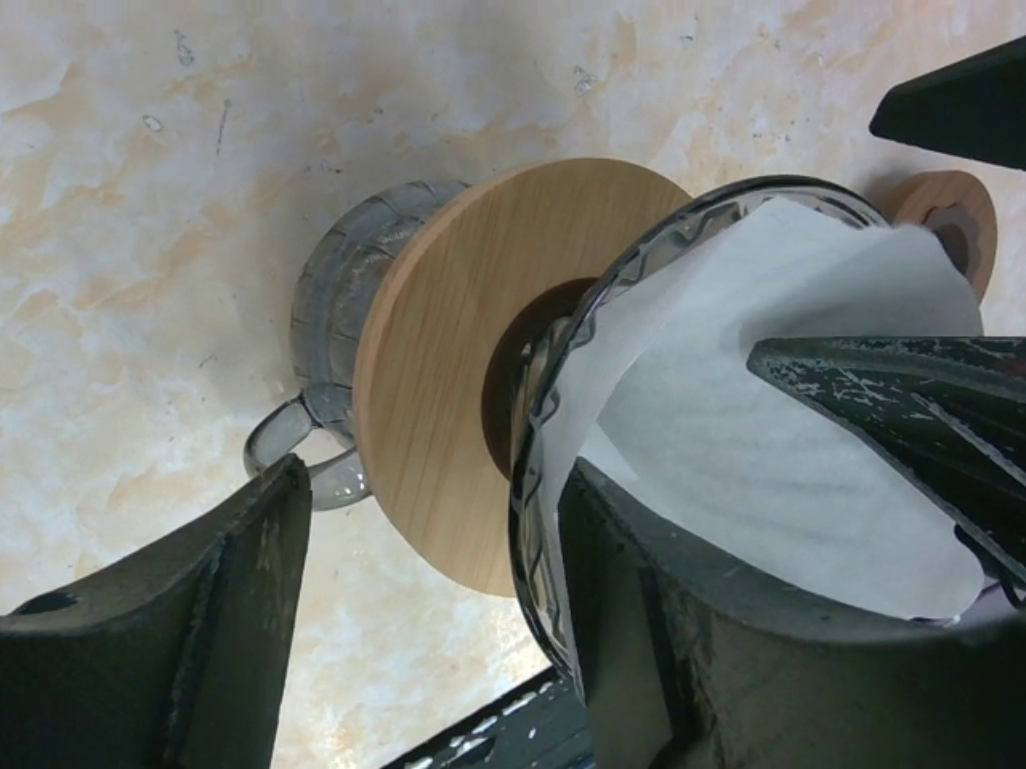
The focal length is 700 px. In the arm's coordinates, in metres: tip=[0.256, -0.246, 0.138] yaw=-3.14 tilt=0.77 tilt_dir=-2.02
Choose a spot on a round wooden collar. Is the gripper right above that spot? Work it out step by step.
Round wooden collar: pixel (537, 228)
Spot straight below the gripper: (400, 449)
Gap right in the image ≈ 0.034 m
Gap up in the image ≈ 0.053 m
Image right, in the arm's axes = (cos(yaw), sin(yaw)) = (cos(-3.14), sin(-3.14)) = (-1.000, -0.002)
Image up, in the arm's axes = (-sin(yaw), cos(yaw)) = (0.002, -1.000)
Move = gap right * image right + gap up * image up = 0.034 * (-1.000, -0.002) + 0.053 * (0.002, -1.000) = (-0.034, -0.053) m
New position = tip + move = (0.256, -0.246) + (-0.034, -0.053) = (0.222, -0.299) m
Distance to move = sqrt((-0.034)^2 + (-0.053)^2) = 0.063 m
Lined up (within 0.02 m)? 0.063 >= 0.02, so no
